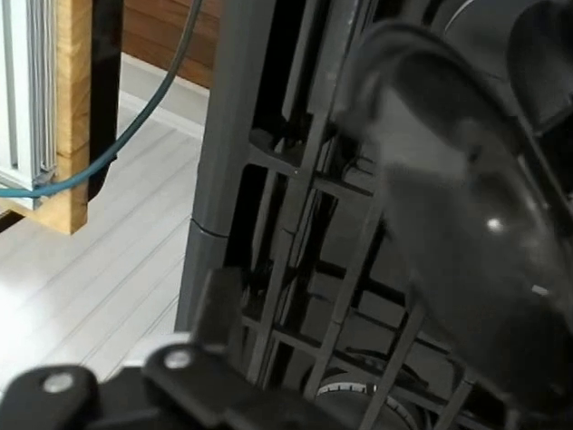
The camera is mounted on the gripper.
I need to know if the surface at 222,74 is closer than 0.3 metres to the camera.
No
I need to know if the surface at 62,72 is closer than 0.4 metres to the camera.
No
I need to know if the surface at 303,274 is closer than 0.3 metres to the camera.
No
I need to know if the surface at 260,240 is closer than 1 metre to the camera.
Yes
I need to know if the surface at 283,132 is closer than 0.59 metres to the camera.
Yes
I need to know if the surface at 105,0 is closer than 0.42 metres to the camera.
No
